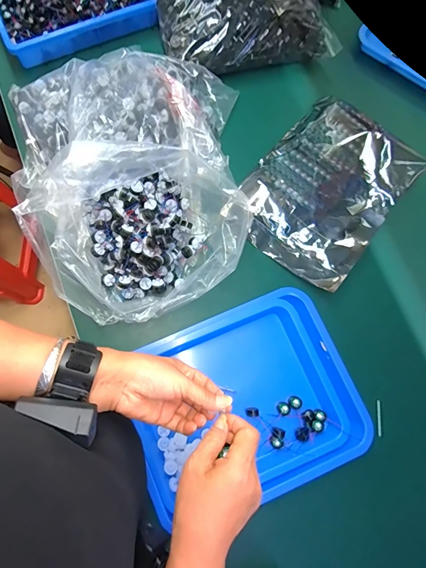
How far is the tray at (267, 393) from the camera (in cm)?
56.0
